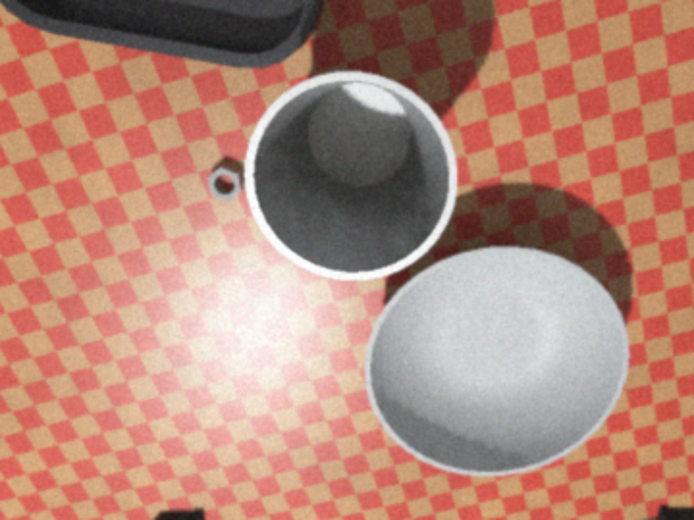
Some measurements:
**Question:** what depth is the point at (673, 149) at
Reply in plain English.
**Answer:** Approximately 0.358 m.

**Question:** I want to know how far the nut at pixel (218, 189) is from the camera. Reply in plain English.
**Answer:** About 0.375 m.

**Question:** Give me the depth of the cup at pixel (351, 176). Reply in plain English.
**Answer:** Maybe 0.369 m.

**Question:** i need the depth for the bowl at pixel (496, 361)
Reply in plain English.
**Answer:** Approximately 0.405 m.

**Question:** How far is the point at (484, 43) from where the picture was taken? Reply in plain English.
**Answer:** Approximately 0.345 m.

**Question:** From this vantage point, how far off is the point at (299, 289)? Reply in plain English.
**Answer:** I'd estimate 0.399 m.

